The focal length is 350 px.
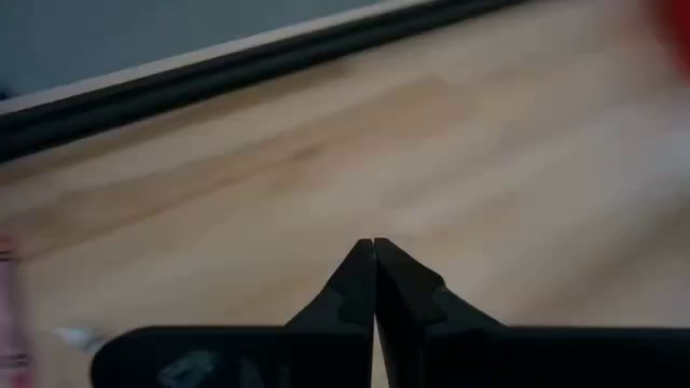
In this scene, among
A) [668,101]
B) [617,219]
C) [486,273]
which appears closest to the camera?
[486,273]

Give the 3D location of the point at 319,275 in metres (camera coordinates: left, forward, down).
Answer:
(0.019, 0.242, 0.054)

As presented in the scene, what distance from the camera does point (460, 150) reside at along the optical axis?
0.285m

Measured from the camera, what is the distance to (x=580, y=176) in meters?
0.305

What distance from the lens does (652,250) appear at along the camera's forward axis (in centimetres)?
30.5

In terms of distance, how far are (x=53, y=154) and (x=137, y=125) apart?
2.08 inches

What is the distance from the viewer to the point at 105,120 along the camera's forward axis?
0.738ft

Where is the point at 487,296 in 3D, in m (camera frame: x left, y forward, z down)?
(-0.107, 0.265, 0.076)

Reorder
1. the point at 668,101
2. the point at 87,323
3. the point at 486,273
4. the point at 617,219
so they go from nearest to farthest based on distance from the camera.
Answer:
the point at 87,323, the point at 486,273, the point at 617,219, the point at 668,101

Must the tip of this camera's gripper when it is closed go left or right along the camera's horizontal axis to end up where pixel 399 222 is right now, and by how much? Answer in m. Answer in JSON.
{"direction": "right", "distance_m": 0.029}

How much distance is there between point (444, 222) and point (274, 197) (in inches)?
5.12

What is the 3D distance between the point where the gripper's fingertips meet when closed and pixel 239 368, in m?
0.077

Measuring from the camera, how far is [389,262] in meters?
0.086

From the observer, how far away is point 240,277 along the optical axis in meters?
0.232

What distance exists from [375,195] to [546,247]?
0.149m

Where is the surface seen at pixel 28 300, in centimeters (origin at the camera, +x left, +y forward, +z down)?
(18.9, 20.5, 6.1)

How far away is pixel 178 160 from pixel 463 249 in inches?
8.55

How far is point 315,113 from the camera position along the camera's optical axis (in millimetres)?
265

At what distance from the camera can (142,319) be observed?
0.705ft

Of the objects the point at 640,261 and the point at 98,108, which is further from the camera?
the point at 640,261

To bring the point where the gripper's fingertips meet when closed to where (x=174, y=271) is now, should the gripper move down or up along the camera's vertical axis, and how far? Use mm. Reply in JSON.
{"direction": "down", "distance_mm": 29}

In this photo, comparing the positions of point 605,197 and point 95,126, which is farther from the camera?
point 605,197

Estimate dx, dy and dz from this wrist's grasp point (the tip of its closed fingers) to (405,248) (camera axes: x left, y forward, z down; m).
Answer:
(-0.033, 0.150, 0.019)

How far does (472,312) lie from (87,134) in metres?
0.261

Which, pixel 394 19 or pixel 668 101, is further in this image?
pixel 668 101

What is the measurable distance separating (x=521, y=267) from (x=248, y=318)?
0.688ft

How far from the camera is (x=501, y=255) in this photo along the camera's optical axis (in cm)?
27.4
